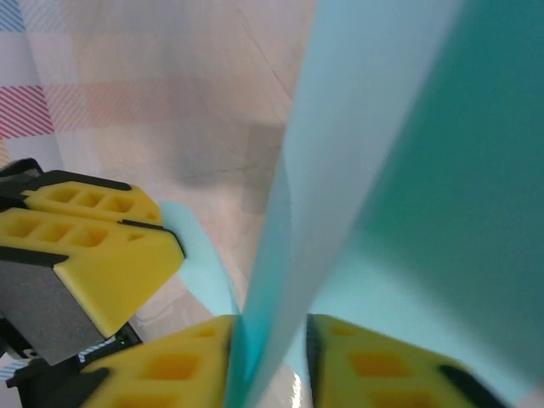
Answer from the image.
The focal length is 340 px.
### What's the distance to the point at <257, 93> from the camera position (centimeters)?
I'd say 12.8 centimeters.

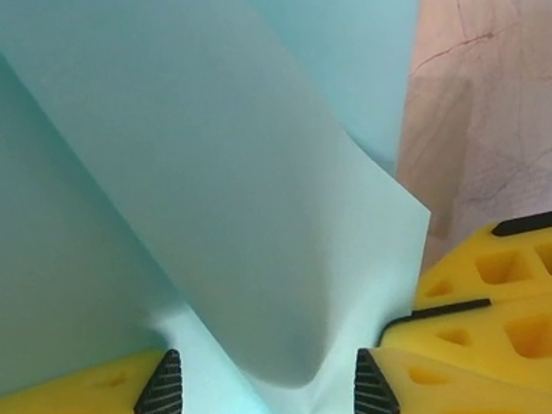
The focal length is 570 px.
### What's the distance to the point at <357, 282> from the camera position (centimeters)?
I'd say 10.5 centimeters.

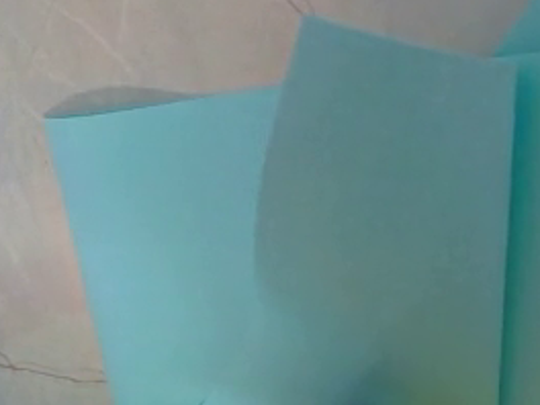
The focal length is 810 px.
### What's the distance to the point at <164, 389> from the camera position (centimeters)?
I'd say 11.4 centimeters.

